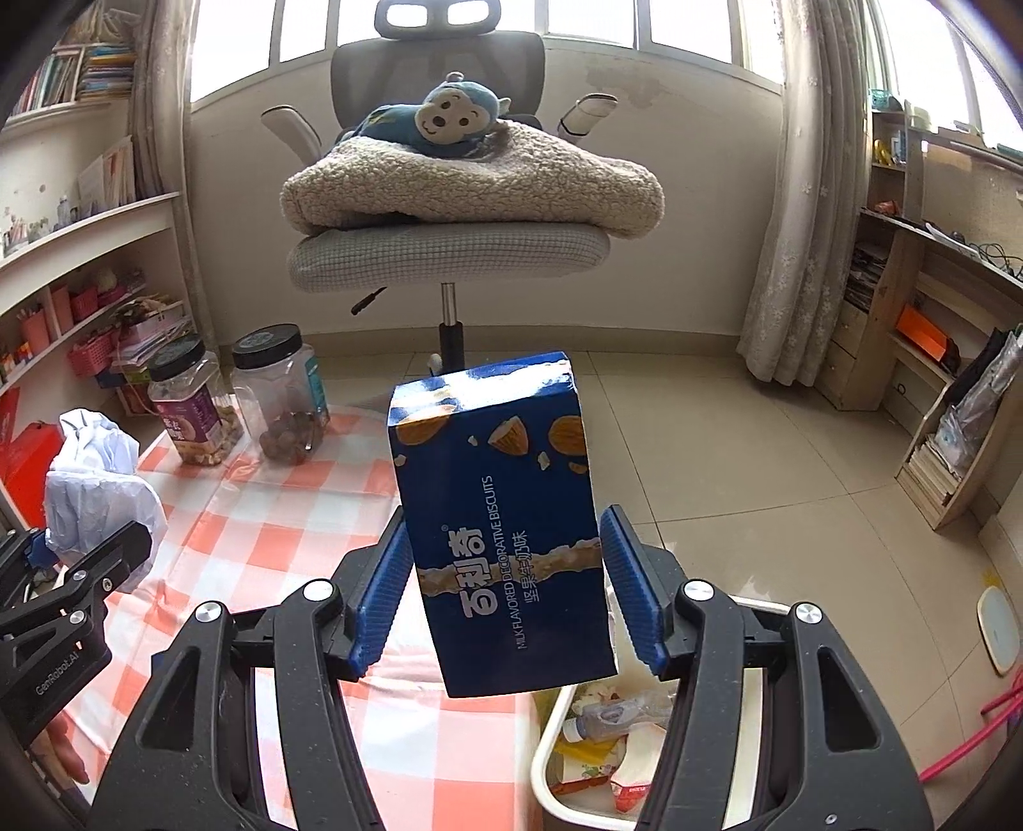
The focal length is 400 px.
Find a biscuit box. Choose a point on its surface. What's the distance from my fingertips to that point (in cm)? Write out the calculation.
Where the fingertips would meet: pixel (514, 526), depth ≈ 12.9 cm
Biscuit box: pixel (488, 445), depth ≈ 10.7 cm
Forward = object depth − fingertip depth = 10.7 − 12.9 = -2.2 cm
Right of the fingertips ≈ -0.7 cm
Down from the fingertips ≈ -2.9 cm
Straight-line distance = √(forward² + right² + down²) = √((-2.2)² + (-0.7)² + (-2.9)²) = 3.7 cm
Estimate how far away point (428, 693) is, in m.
0.242
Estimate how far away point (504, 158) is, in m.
0.476
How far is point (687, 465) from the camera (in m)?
0.860
